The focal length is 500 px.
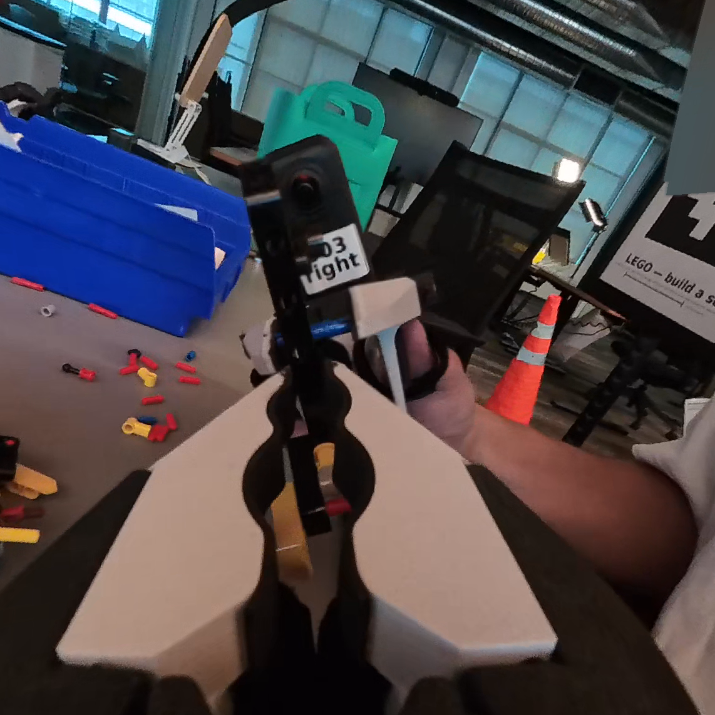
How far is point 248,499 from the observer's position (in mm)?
85

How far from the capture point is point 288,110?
1.252 m

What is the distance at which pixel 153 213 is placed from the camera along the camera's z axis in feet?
1.283

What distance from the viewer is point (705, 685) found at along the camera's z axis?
232mm

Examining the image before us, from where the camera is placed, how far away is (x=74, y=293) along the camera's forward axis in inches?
16.46

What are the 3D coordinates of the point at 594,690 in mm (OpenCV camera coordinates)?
(28, 40, 58)

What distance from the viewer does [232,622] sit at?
6.3 cm

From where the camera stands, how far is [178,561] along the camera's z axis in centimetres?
7.0

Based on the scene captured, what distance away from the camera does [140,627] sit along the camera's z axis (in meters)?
0.060

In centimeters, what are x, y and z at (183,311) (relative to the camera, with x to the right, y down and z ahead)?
(-15.2, -3.5, 42.6)

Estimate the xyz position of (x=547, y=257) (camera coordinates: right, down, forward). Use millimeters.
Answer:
(1544, -785, 4533)

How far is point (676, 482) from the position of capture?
345 millimetres
